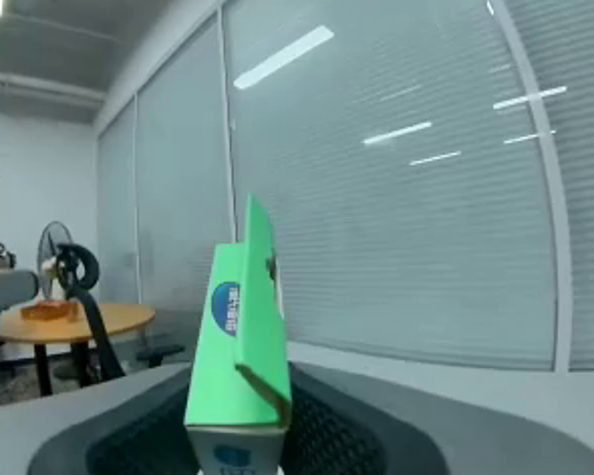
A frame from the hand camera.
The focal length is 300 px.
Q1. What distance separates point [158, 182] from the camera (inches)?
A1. It's 73.6 inches away.

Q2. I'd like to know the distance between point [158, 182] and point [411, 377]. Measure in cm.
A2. Straight line: 180.4 centimeters.

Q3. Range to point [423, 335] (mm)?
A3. 874 millimeters or so.

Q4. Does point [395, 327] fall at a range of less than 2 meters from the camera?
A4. Yes.

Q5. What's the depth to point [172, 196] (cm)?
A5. Estimated at 175.2 centimeters.

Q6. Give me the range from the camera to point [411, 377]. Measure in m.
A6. It's roughly 0.772 meters from the lens.

